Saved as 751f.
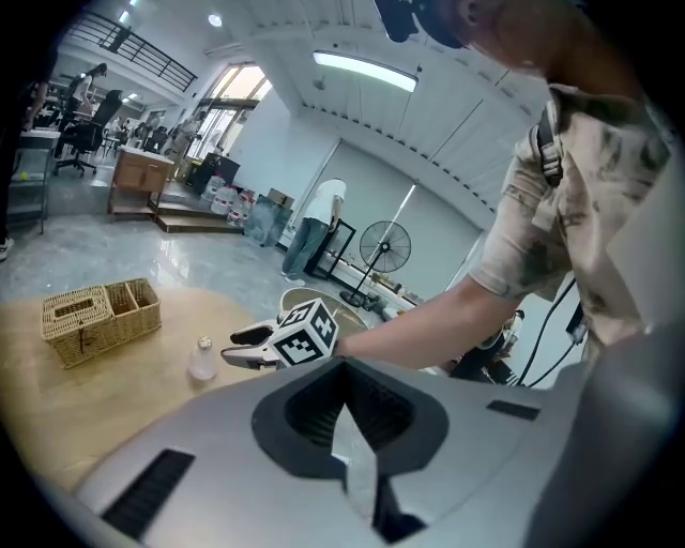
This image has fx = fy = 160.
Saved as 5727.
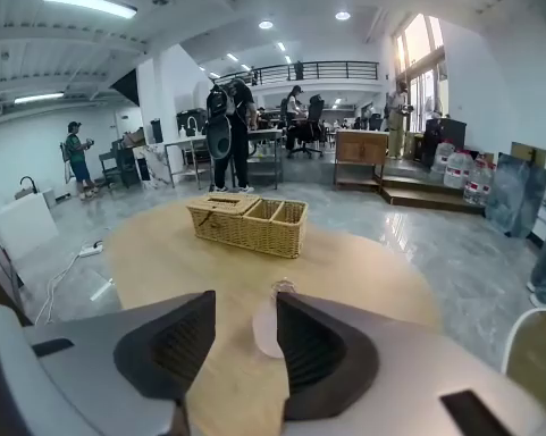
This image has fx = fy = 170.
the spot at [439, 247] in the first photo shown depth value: 3.14 m
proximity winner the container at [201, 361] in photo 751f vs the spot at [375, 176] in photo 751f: the container at [201, 361] in photo 751f
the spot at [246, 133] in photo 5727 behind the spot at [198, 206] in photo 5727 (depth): 1.50 m
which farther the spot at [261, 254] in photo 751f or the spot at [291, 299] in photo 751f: the spot at [261, 254] in photo 751f
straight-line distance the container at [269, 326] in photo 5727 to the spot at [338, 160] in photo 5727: 2.24 m
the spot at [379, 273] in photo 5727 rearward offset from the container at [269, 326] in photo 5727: 0.12 m
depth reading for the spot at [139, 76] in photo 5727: 2.44 m
